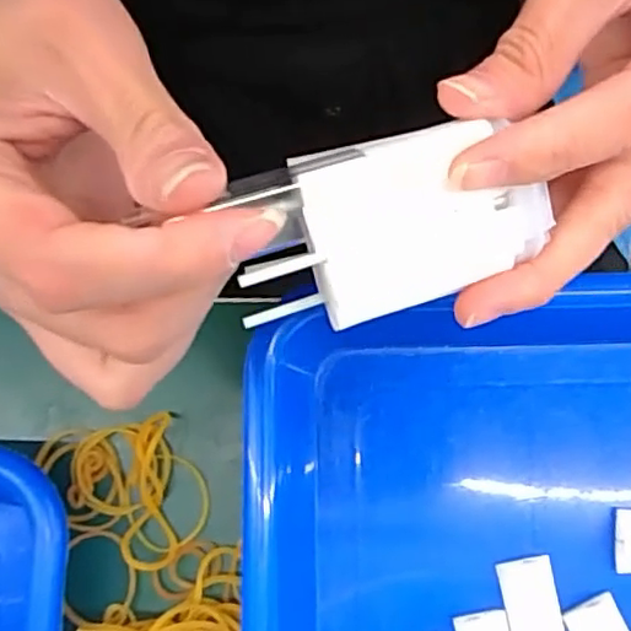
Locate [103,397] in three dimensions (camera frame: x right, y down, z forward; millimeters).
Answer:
(-49, 20, 175)

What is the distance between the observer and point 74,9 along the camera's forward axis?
0.532 ft

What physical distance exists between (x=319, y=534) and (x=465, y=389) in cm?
7.2

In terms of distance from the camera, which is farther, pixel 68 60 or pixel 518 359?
pixel 518 359

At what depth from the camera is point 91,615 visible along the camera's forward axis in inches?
10.17

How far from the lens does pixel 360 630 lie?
237 mm

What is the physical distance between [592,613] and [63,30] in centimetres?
21.9

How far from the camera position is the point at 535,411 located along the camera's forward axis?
0.240 m

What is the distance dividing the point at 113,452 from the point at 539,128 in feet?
0.635

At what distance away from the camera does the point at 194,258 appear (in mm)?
146

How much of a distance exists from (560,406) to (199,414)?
0.429 feet

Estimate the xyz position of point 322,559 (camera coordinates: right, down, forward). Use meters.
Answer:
(0.003, 0.085, 0.242)

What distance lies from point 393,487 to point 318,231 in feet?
0.389

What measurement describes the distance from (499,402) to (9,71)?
0.172 metres

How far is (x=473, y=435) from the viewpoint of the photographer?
0.242 metres

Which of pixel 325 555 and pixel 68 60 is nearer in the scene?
pixel 68 60

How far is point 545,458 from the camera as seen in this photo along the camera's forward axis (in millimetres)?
236

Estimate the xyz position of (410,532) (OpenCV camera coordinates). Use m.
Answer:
(0.034, 0.076, 0.240)

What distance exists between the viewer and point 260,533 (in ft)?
0.736

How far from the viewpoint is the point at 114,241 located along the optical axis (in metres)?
0.145
